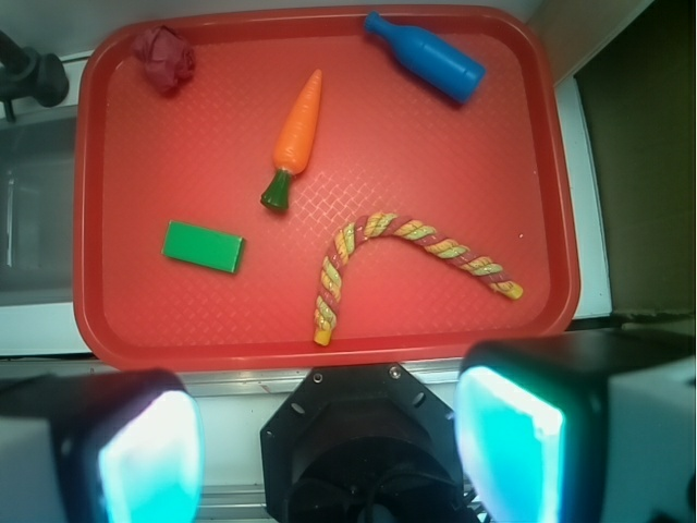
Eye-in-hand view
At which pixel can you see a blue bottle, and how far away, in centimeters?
(x=427, y=58), 29 cm
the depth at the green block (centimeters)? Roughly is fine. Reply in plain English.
It's roughly 29 cm from the lens.
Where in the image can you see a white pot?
The camera can't see the white pot from here.
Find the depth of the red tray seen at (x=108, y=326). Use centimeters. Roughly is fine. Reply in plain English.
That's 29 cm.
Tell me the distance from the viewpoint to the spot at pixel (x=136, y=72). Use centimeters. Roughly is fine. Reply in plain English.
Depth: 31 cm.
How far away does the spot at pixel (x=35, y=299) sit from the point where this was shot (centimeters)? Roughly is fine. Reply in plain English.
It's 31 cm away.
